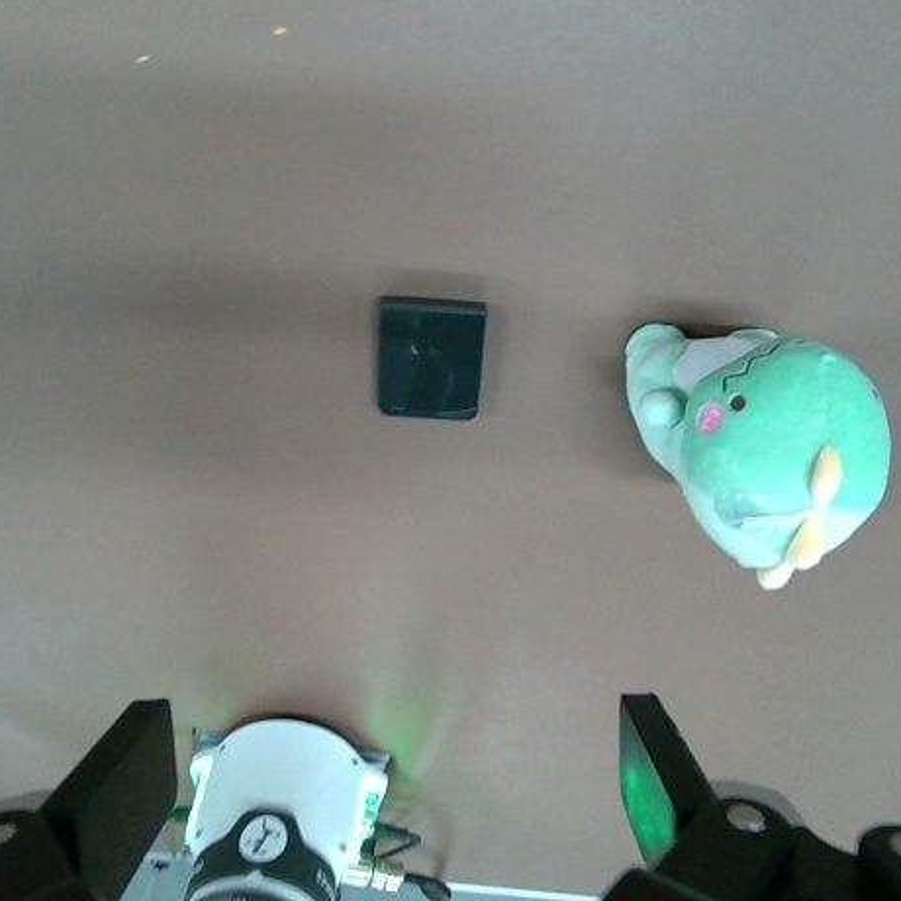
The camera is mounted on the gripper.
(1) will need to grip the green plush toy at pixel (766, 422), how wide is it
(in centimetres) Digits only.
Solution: 10.5
